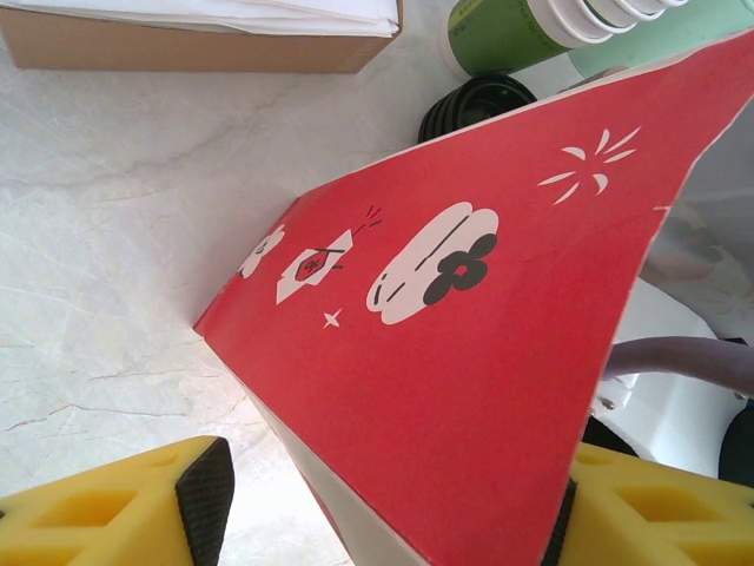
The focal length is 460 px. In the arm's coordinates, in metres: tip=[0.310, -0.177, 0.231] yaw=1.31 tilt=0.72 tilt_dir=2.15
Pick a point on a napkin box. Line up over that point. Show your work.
Napkin box: pixel (40, 40)
Spot straight below the gripper: (190, 362)
Gap right in the image: about -0.075 m
Gap up in the image: about 0.158 m
Image right, in the arm's axes = (cos(yaw), sin(yaw)) = (cos(1.31), sin(1.31)) = (0.258, 0.966)
Image up, in the arm's axes = (-sin(yaw), cos(yaw)) = (-0.966, 0.258)
Move = gap right * image right + gap up * image up = -0.075 * (0.258, 0.966) + 0.158 * (-0.966, 0.258) = (-0.172, -0.032) m
Goal = tip + move = (0.310, -0.177) + (-0.172, -0.032) = (0.138, -0.209) m
Distance to move = sqrt((-0.172)^2 + (-0.032)^2) = 0.175 m
Already lined up (within 0.02 m)? 0.175 >= 0.02, so no
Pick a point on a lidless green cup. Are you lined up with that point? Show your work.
Lidless green cup: pixel (496, 35)
Spot straight below the gripper: (190, 362)
Gap right in the image: about 0.186 m
Gap up in the image: about 0.221 m
Image right, in the arm's axes = (cos(yaw), sin(yaw)) = (cos(1.31), sin(1.31)) = (0.258, 0.966)
Image up, in the arm's axes = (-sin(yaw), cos(yaw)) = (-0.966, 0.258)
Move = gap right * image right + gap up * image up = 0.186 * (0.258, 0.966) + 0.221 * (-0.966, 0.258) = (-0.165, 0.237) m
Goal = tip + move = (0.310, -0.177) + (-0.165, 0.237) = (0.145, 0.060) m
Distance to move = sqrt((-0.165)^2 + 0.237^2) = 0.289 m
Lined up (within 0.02 m)? 0.289 >= 0.02, so no
